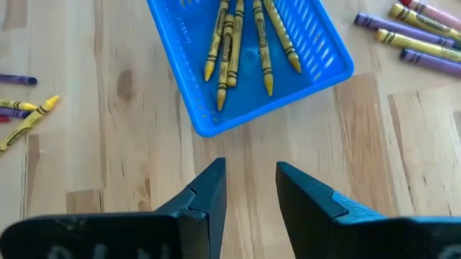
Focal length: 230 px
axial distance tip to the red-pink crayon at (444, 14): 12.2 centimetres.
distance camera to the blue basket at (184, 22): 23.3 centimetres.
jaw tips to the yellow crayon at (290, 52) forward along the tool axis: 12.4 centimetres.
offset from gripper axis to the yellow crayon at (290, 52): 3.9 centimetres right, 4.7 centimetres up.
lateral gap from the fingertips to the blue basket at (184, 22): 6.1 centimetres left.
